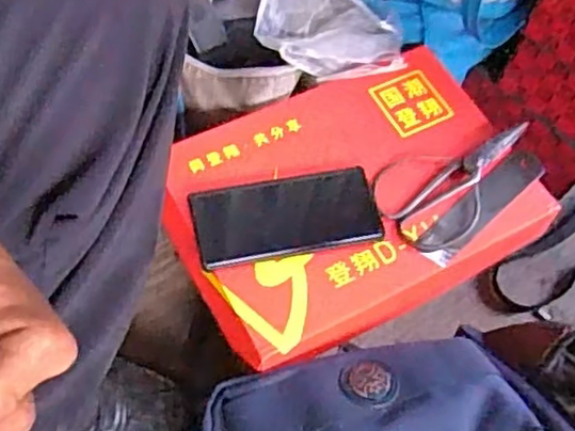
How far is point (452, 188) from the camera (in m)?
0.637
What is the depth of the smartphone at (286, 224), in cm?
61.1
